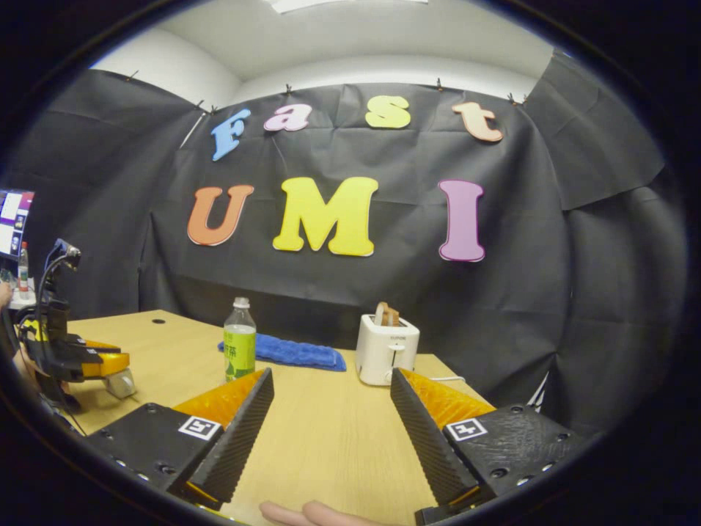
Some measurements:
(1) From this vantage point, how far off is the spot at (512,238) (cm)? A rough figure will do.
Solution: Approximately 63 centimetres
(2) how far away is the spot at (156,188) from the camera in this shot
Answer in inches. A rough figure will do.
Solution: Approximately 38 inches
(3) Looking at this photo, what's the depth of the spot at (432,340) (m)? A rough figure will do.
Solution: Approximately 0.69 metres
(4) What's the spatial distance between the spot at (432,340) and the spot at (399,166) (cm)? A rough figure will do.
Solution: Approximately 68 centimetres
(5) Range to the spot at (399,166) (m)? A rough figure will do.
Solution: Approximately 0.77 metres
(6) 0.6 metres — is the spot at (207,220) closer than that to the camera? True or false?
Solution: False
